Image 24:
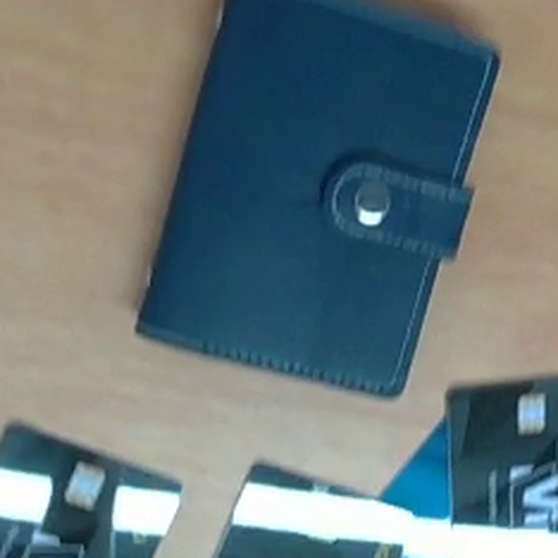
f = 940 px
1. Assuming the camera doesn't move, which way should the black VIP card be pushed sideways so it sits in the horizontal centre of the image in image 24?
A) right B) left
A) right
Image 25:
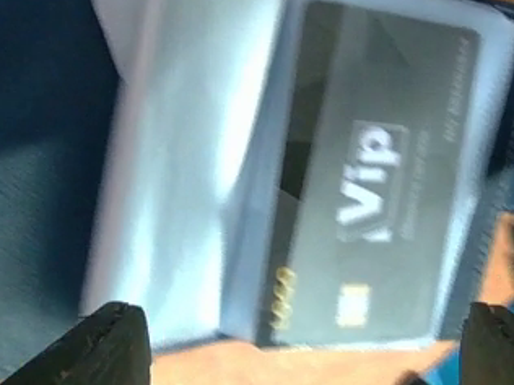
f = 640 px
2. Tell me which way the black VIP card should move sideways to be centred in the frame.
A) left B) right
A) left
